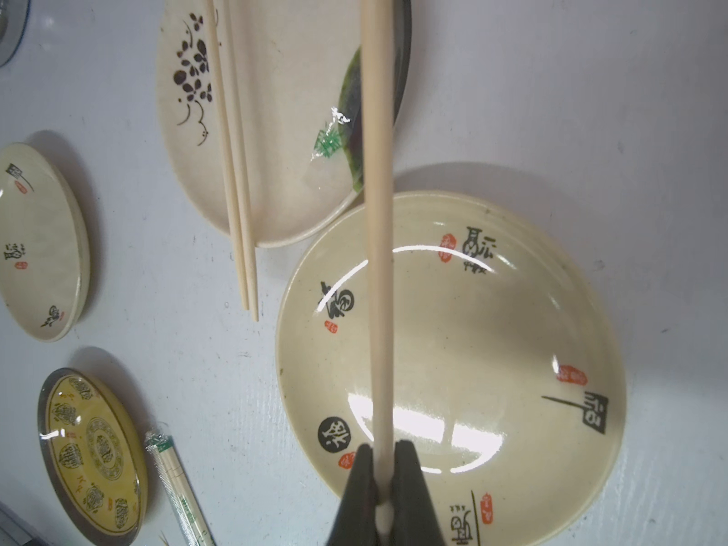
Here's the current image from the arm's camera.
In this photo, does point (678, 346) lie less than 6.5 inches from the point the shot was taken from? yep
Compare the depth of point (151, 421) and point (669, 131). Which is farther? point (151, 421)
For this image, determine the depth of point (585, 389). 4.4 inches
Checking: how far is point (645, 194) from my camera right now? 4.3 inches
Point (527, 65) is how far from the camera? 4.8 inches
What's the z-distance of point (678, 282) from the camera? 4.2 inches
